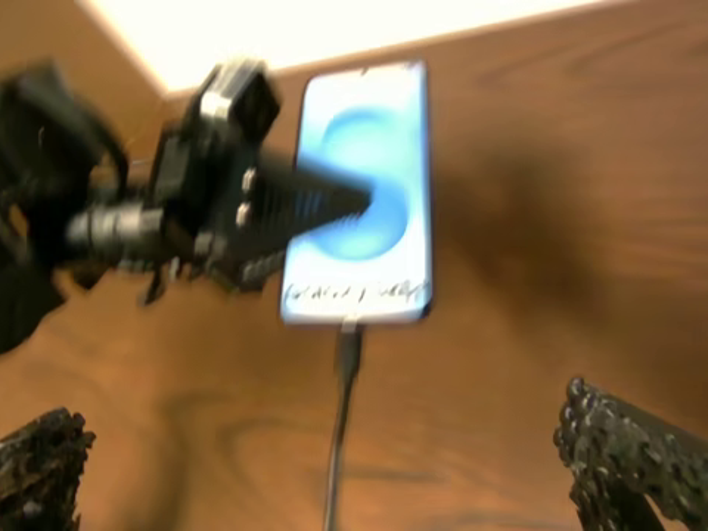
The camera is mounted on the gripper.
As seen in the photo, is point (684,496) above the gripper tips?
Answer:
No.
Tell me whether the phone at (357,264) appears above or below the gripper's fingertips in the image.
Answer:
The phone at (357,264) appears above the gripper's fingertips in the image.
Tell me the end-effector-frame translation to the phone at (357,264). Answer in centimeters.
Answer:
Move 2.5 centimeters to the right, 2.8 centimeters down and 14.3 centimeters forward.
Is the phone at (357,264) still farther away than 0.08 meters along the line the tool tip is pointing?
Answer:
Yes.
